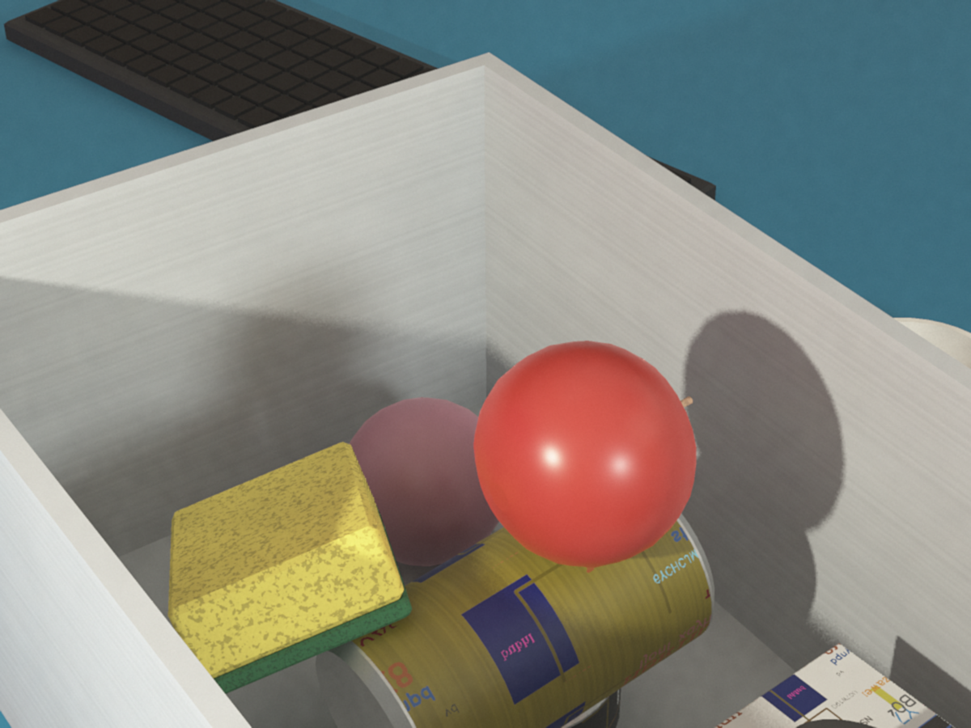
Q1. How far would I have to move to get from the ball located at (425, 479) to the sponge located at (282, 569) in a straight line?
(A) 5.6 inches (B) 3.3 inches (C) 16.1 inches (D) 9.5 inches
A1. (A) 5.6 inches

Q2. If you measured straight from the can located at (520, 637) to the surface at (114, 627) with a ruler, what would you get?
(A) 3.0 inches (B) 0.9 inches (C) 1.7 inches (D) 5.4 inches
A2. (D) 5.4 inches

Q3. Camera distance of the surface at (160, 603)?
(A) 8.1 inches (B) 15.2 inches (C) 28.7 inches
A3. (C) 28.7 inches

